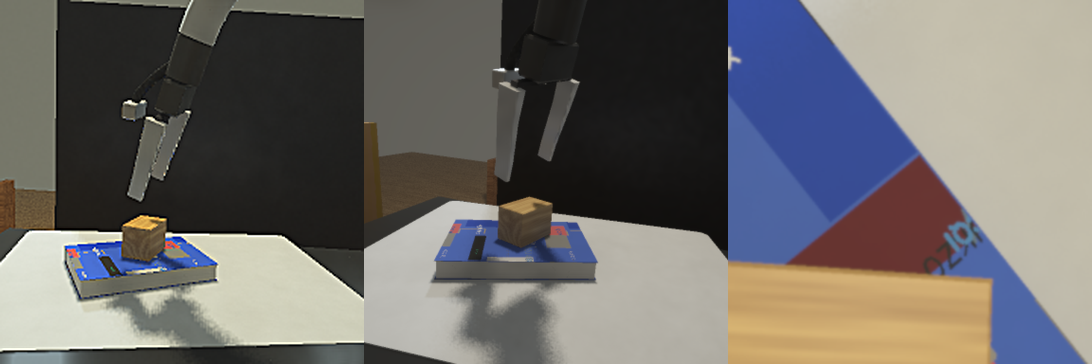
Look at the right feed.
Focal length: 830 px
Is the gap between the camera and the surface at (1058,248) smaller than 200 mm?
=> no
please estimate depth for the surface at (978,163)
A rough figure will do. Reply in plain English.
=> Approximately 273 mm.
Based on this photo, what's the distance between the surface at (1001,287) and the surface at (1058,248)? A rough figure will do. Reply in plain English.
=> It comes to 44 mm.
Quick check: how far is the surface at (816,9) from the surface at (978,163)? A rough figure will do. Reply in plain English.
=> 71 mm
If I'm looking through this camera, how far away is the surface at (1001,287)? A rough figure will do. Reply in plain English.
=> Close to 239 mm.
Range to the surface at (816,9)? A rough figure will do. Reply in plain English.
=> Roughly 265 mm.
Tell me how far into the scene the surface at (899,33) sits, measured from the camera. A rough figure will do. Reply in plain English.
=> Roughly 272 mm.
